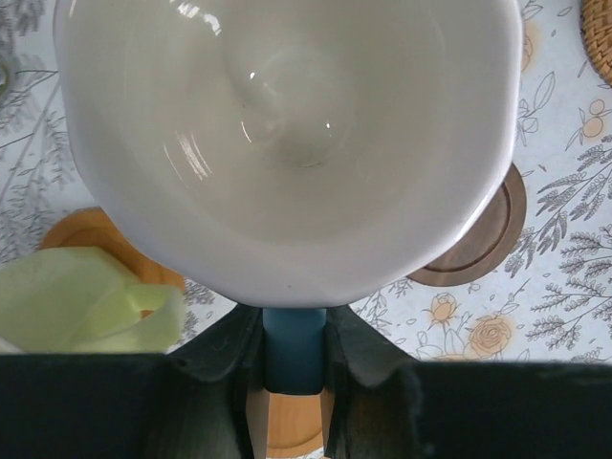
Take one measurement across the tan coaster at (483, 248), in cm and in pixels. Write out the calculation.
True size ≈ 7.4 cm
Edge pixels: (438, 286), (525, 193)
Size in pixels = √((525 − 438)² + (286 − 193)²) = 127 px
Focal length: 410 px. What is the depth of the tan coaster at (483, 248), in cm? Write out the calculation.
Distance from the camera = focal length × true size / size in pixels = 410 × 7.4 / 127 = 23.9 cm
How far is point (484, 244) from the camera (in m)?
0.245
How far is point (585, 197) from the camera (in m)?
0.243
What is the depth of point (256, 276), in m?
0.086
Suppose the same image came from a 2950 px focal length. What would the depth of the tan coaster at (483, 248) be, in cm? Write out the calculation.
Distance from the camera = focal length × true size / size in pixels = 2950 × 7.4 / 127 = 171.9 cm
